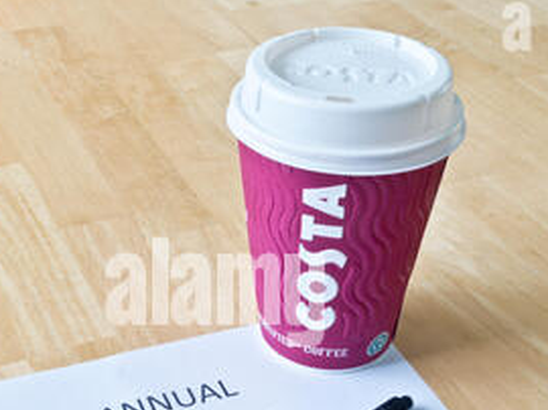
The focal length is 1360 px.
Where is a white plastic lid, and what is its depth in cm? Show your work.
Location: (348, 102)
Edge pixels: (232, 96), (461, 108)
Size in the image = √((461 - 232)² + (108 - 96)²) = 229 px
True size ≈ 8.6 cm
Distance from the camera = focal length · true size / size in the image = 1360 · 8.6 / 229 = 51.1 cm
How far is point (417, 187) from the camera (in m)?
0.524
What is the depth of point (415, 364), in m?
0.580
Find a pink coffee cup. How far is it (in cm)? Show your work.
Location: (341, 183)
Edge pixels: (321, 366), (354, 29)
Size in the image = √((354 - 321)² + (366 - 29)²) = 339 px
True size ≈ 13.1 cm
Distance from the camera = focal length · true size / size in the image = 1360 · 13.1 / 339 = 52.6 cm
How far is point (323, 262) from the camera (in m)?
0.539
